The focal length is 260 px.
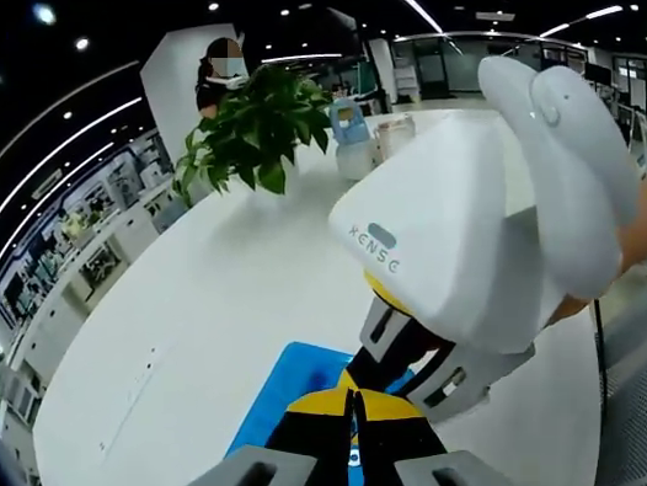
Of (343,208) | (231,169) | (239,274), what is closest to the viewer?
(343,208)

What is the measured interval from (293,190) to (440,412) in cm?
65.7

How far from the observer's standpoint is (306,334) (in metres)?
0.299

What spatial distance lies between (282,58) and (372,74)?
3.544 m

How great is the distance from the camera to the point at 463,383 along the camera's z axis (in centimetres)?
9.2

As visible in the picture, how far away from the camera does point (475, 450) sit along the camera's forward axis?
0.437 ft

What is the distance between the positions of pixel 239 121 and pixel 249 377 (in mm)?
425

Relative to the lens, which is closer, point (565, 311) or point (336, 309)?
point (565, 311)

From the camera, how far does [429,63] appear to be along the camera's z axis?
4.105m

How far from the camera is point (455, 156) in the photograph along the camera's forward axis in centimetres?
5.0

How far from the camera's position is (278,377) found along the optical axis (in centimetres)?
20.9

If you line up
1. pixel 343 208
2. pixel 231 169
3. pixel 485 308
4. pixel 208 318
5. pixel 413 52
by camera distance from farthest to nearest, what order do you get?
pixel 413 52
pixel 231 169
pixel 208 318
pixel 343 208
pixel 485 308

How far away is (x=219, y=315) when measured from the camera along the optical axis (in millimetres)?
377

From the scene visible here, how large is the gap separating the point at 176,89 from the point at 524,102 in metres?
3.033

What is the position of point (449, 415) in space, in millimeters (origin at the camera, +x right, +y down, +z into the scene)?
(59, 83, 94)

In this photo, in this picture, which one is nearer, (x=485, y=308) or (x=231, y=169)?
(x=485, y=308)

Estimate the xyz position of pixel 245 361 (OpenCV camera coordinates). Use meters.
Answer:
(-0.102, 0.145, 0.292)

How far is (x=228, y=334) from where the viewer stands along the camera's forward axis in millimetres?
339

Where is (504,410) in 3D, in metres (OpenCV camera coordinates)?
(0.153, 0.145, 0.149)

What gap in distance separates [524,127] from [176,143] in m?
3.214

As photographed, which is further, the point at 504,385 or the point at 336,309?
the point at 336,309

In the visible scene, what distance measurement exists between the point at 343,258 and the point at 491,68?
356mm

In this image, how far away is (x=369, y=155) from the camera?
1.858ft
